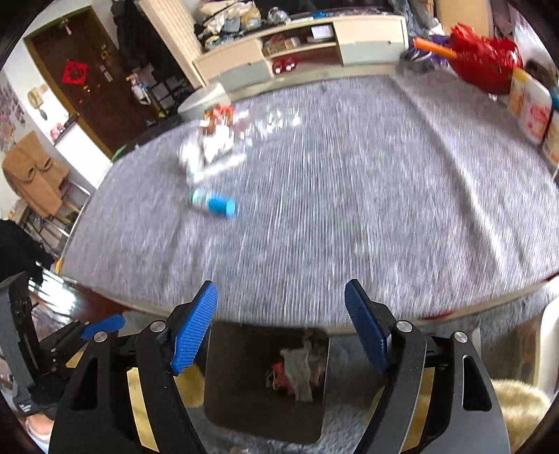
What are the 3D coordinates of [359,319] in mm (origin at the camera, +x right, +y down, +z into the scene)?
(37, 41, 89)

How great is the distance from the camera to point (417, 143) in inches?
7.61

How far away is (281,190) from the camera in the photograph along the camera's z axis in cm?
21.6

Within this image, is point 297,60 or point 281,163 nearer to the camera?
point 281,163

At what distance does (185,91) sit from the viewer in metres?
1.608

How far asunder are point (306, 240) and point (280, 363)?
386 mm

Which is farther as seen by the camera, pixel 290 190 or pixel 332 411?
pixel 332 411

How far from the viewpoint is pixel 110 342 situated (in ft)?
0.199

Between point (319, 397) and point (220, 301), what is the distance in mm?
372

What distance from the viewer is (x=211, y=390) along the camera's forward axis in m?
0.266

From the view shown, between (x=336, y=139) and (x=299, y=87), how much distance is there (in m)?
0.202

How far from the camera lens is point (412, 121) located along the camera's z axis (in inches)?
8.39

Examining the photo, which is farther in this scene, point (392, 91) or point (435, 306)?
point (392, 91)

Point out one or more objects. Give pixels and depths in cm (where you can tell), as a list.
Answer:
- low white cabinet (300, 45): 107.9 cm
- orange wrapper (218, 116): 29.6 cm
- red bag (485, 66)
- dark bin (261, 380)

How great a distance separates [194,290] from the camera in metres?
0.186

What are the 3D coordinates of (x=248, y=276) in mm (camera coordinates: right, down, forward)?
(-25, 39, 176)

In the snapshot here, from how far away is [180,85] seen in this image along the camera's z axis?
5.070 feet

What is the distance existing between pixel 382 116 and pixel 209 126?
0.252 m
